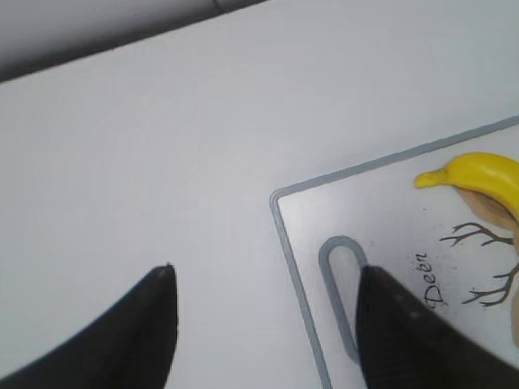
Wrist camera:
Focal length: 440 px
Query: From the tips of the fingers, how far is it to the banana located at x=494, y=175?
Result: 11.8 inches
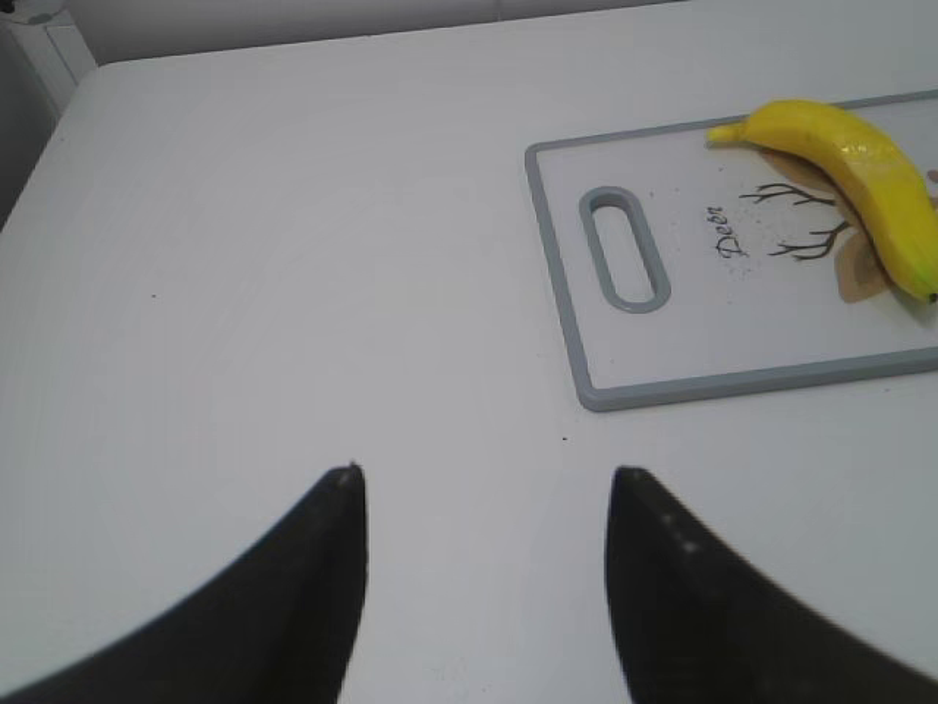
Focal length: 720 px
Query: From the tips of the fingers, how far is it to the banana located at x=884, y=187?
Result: 15.9 inches
